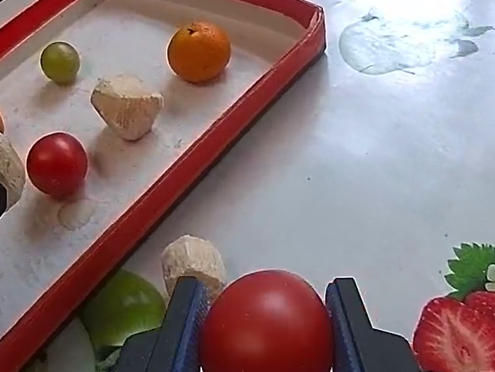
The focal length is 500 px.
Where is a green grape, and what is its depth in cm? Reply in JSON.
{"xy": [62, 63], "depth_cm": 29.0}
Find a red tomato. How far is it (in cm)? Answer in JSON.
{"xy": [264, 339], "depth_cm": 9.5}
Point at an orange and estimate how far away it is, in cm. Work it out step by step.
Pixel: (197, 49)
Edges: (176, 74), (221, 29)
Size in the image = sqrt((221 - 176)^2 + (74 - 29)^2) = 64 px
Real size: about 3.5 cm
Depth = focal length * real size / size in the image = 500 * 3.5 / 64 = 27.3 cm
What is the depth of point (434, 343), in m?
0.174
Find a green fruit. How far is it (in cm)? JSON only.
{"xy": [125, 305], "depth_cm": 20.0}
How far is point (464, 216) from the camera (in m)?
0.207
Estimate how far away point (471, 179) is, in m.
0.218
